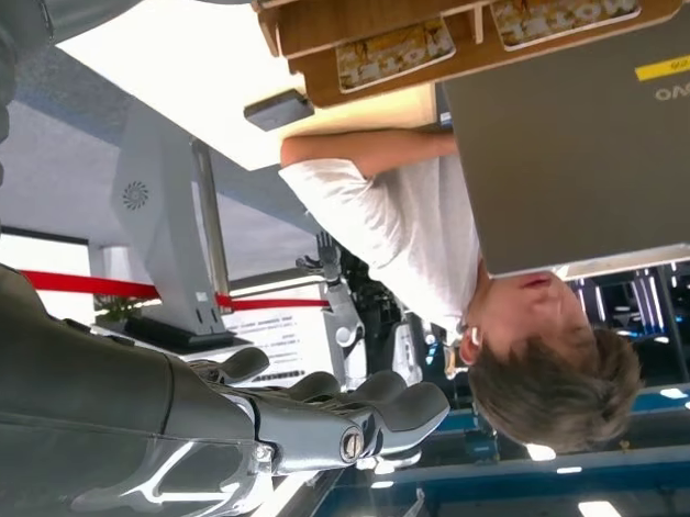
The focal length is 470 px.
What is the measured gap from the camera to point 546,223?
35.3cm

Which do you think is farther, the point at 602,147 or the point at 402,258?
the point at 402,258

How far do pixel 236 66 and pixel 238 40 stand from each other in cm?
4.1

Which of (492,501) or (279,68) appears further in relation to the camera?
(492,501)

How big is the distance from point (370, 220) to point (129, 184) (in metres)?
1.118

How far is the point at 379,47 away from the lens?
0.232 m

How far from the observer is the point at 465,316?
687 mm

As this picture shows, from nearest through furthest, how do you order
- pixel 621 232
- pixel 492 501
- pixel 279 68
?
1. pixel 621 232
2. pixel 279 68
3. pixel 492 501

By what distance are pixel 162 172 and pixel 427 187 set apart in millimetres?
1042

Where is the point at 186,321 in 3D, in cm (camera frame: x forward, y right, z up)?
(137.4, -47.0, -18.5)

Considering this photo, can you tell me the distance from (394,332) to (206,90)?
5.740 ft

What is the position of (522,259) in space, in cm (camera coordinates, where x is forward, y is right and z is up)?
(34.7, 12.7, -0.1)

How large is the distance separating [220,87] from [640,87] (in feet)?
1.221

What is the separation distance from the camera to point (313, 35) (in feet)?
0.784

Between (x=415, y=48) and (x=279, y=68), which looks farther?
(x=279, y=68)

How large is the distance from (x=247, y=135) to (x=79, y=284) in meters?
0.815

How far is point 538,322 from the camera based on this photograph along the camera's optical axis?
0.601 meters

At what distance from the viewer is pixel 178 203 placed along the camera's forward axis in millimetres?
1500

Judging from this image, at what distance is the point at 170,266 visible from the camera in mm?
1407

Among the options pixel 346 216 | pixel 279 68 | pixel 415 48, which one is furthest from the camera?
pixel 346 216

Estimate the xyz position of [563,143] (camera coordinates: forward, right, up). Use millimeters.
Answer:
(370, 166, 88)

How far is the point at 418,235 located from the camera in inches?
26.09

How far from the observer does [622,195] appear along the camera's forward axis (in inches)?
13.64
